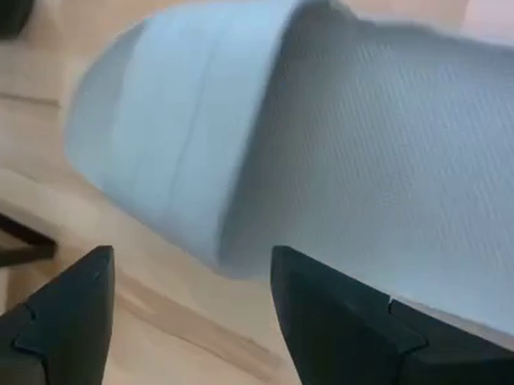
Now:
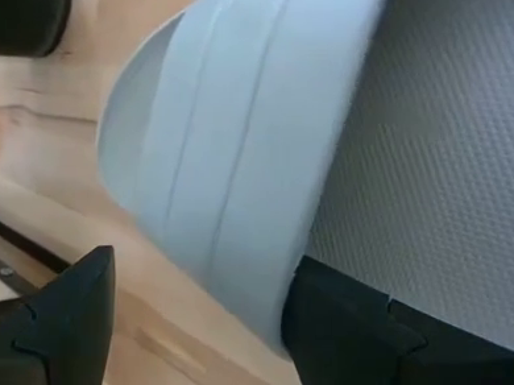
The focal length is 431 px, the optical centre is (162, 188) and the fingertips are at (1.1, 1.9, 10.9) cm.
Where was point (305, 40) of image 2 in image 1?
[234, 61]
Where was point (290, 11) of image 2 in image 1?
[223, 36]
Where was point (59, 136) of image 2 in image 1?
[20, 114]
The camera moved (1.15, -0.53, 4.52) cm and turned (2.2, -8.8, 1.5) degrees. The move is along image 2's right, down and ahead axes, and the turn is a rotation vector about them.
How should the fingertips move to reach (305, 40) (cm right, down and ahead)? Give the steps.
Same point in image 1: (234, 61)
Lens distortion: small
With the camera's turn undone = (234, 61) rotated by (-2.2, 8.8, -1.5) degrees = (300, 72)
Disparity in y = 72 - 40 = 32 px
Pixels from centre = 72 - 188 = -116 px
Depth = (focal length * move down - pixels from centre * move ahead) / disparity = (431 * (-0.53) - (-116) * 4.52) / 32 = (-228.43 - (-524.32)) / 32 = 295.89 / 32 = 9.2 cm
Right of the camera = (x - centre x) * depth / focal length = (305 - 162) * 9.2 / 431 = 3.1 cm
Down from the camera = (y - centre y) * depth / focal length = (40 - 188) * 9.2 / 431 = -3.2 cm
From the fingertips = (right, down, depth) - fingertips = (3.1, -3.2, 9.2) - (1.1, 1.9, 10.9) = (2.0, -5.1, -1.7) cm
Is that point where the fingertips would close? no
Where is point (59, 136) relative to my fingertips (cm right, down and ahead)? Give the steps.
Same point in image 1: (20, 114)
Lens distortion: small
With the camera's turn undone = (20, 114) rotated by (-2.2, 8.8, -1.5) degrees = (89, 136)
Disparity in x = 89 - 59 = 30 px
Pixels from centre = 89 - 162 = -73 px
Depth = (focal length * move right - pixels from centre * move ahead) / disparity = (431 * 1.15 - (-73) * 4.52) / 30 = (495.65 - (-329.96)) / 30 = 825.61 / 30 = 27.5 cm
Right of the camera = (x - centre x) * depth / focal length = (59 - 162) * 27.5 / 431 = -6.6 cm
Down from the camera = (y - centre y) * depth / focal length = (136 - 188) * 27.5 / 431 = -3.3 cm
From the fingertips = (right, down, depth) - fingertips = (-6.6, -3.3, 27.5) - (1.1, 1.9, 10.9) = (-7.7, -5.2, 16.6) cm
Is that point where the fingertips would close? no
